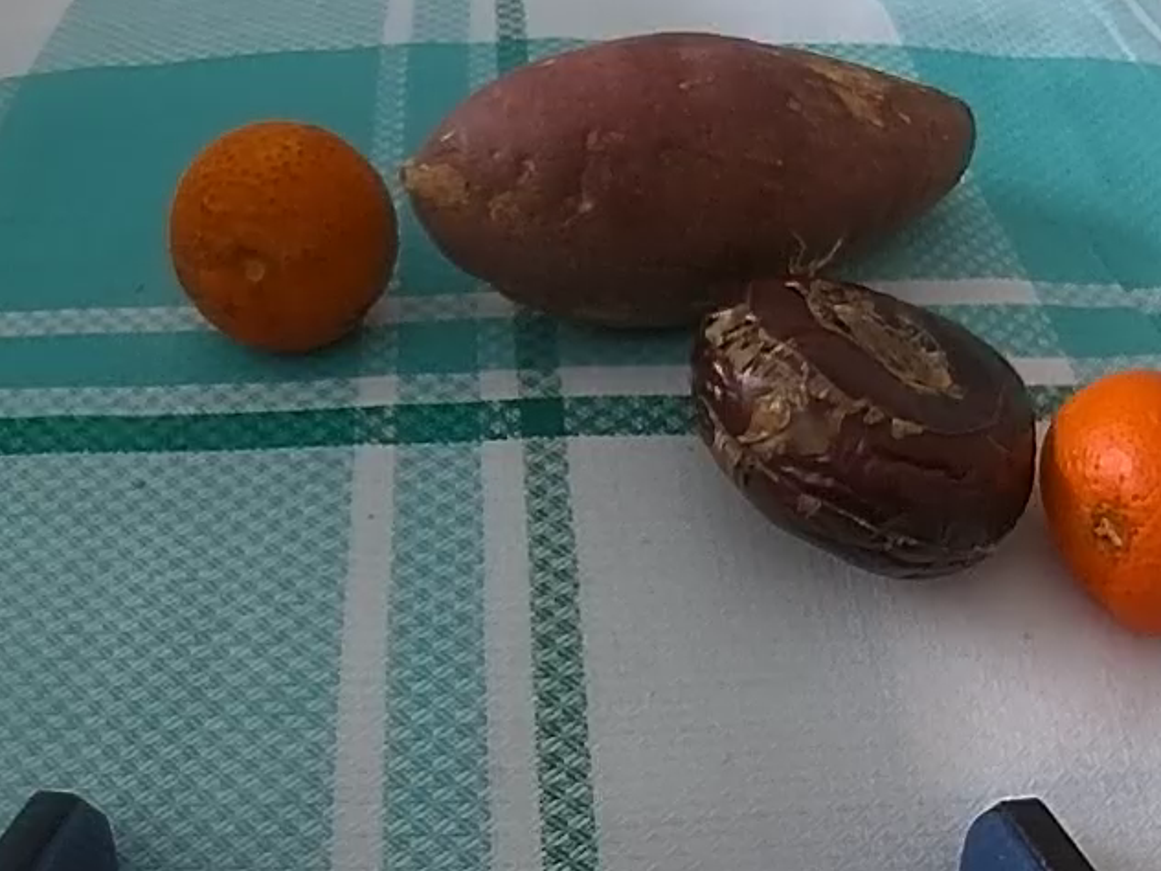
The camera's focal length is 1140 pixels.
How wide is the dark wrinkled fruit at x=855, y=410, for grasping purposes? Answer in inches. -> 1.7 inches
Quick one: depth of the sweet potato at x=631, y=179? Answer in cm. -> 13.7 centimeters
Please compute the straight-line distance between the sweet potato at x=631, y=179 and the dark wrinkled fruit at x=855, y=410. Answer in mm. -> 41 millimeters
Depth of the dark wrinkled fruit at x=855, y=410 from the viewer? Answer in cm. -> 12.2 centimeters
